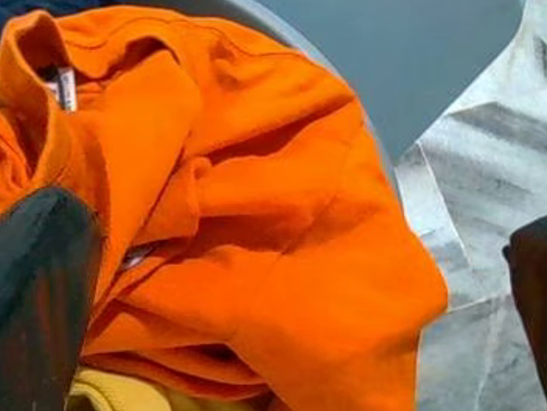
Tell me how far into the scene the point at (137, 73) sits, measured from the camera. Answer: 25.2 cm
Give me the depth of the point at (154, 14). Answer: 27.9 cm
Camera-to-point at (313, 346) range? Answer: 21.5 cm
How far does the point at (212, 344) lie from the point of view of this shot? Answer: 22.7 cm
depth of the point at (11, 383) Answer: 6.8 cm
camera to the point at (454, 184) distance pls Answer: 110.8 cm
